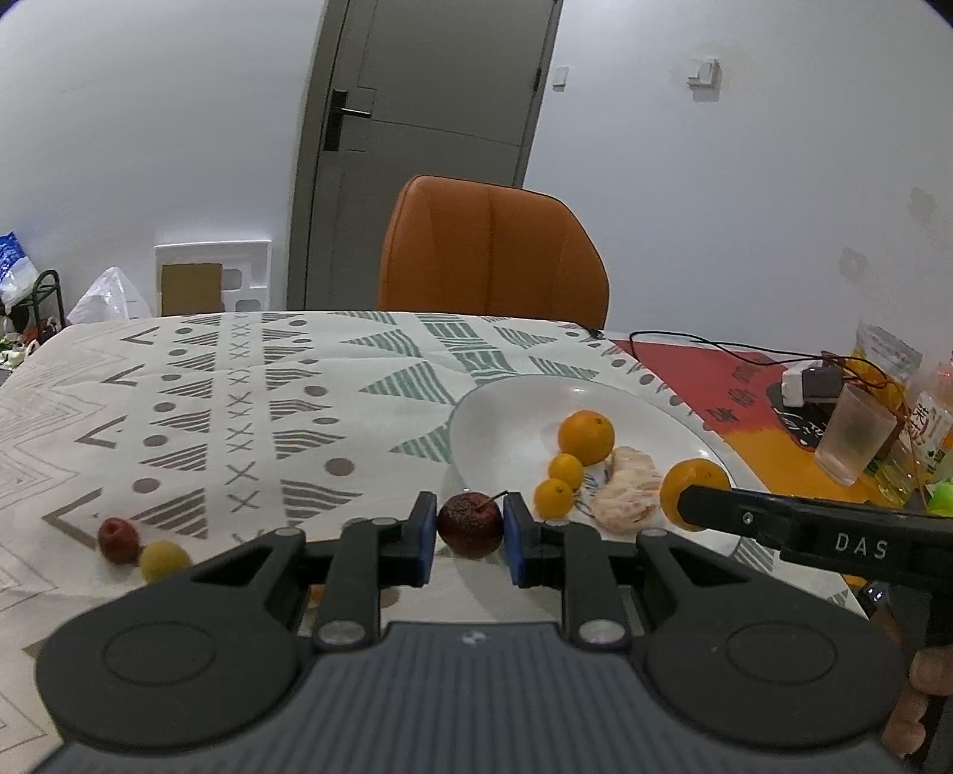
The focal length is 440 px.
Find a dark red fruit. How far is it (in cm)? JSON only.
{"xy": [468, 522], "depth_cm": 12.9}
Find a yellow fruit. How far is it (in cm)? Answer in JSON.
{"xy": [587, 436], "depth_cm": 29.9}
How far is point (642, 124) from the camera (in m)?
1.037
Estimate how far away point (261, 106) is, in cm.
114.8
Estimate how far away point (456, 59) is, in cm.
129.0
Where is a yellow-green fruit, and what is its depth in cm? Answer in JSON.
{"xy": [164, 557], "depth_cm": 15.9}
